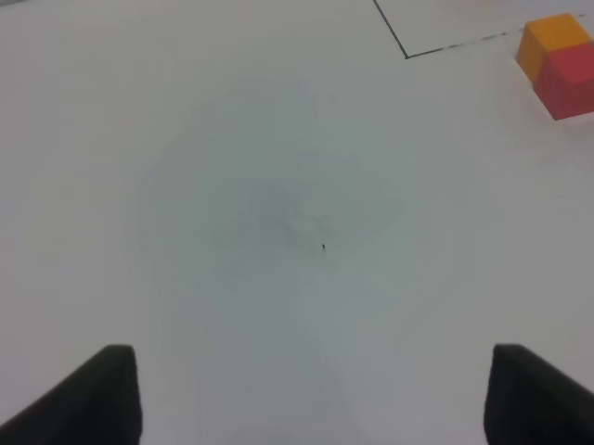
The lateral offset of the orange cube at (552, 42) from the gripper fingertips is 20.8 cm to the right.
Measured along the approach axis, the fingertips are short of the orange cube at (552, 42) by 39.5 cm.
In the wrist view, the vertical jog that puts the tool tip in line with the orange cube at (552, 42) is 3.1 cm up.
